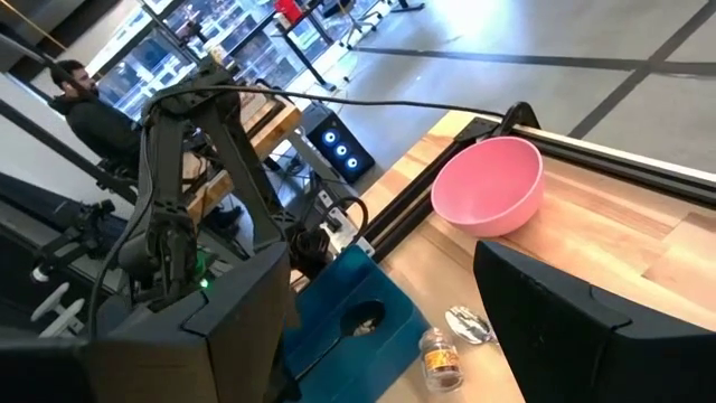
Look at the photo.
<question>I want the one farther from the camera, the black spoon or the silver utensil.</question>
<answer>the black spoon</answer>
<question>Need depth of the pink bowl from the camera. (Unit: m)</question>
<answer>roughly 0.527 meters</answer>
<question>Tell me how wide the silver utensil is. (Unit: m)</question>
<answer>roughly 0.031 meters</answer>
